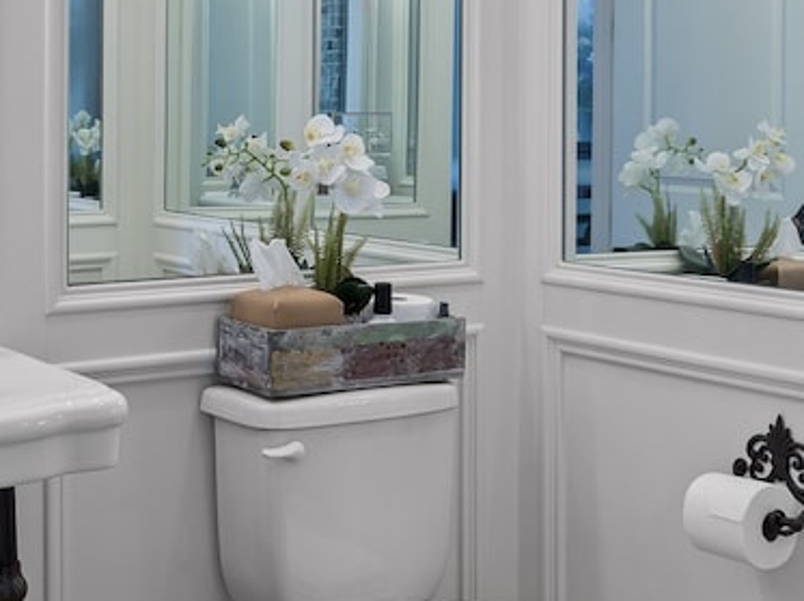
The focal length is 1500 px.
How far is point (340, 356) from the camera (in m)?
2.266
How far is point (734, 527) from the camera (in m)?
2.076
